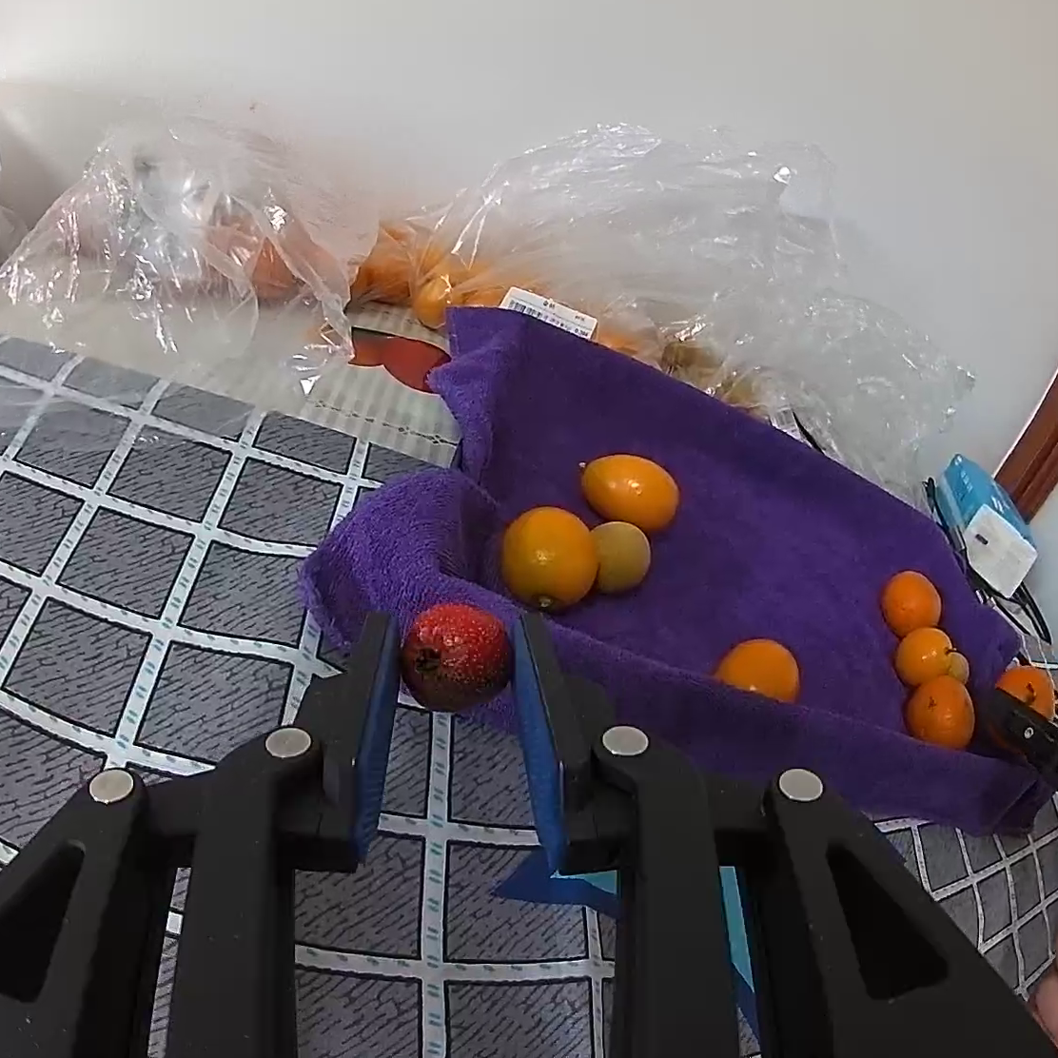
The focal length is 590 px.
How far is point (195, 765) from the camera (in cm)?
12.1
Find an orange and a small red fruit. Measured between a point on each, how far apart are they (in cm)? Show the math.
Orange: at (549, 561), depth ≈ 18.1 cm
Small red fruit: at (454, 656), depth ≈ 11.0 cm
Difference across the image ≈ 3.1 cm
Depth difference = 18.1 - 11.0 = 7.1 cm
Straight-line distance = √(difference across the image² + depth difference²) = √(3.1² + 7.1²) = 7.7 cm
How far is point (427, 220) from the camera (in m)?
0.35
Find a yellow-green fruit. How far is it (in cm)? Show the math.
Position in the image: (623, 553)
Opposite edges: (618, 521), (626, 590)
Apparent span = √((626 - 618)² + (590 - 521)²) = 69 px
Real span ≈ 2.5 cm
Depth = focal length × real span / apparent span = 590 × 2.5 / 69 = 21.4 cm
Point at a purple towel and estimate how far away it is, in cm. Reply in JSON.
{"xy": [782, 544], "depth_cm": 27.6}
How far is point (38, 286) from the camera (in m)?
0.20
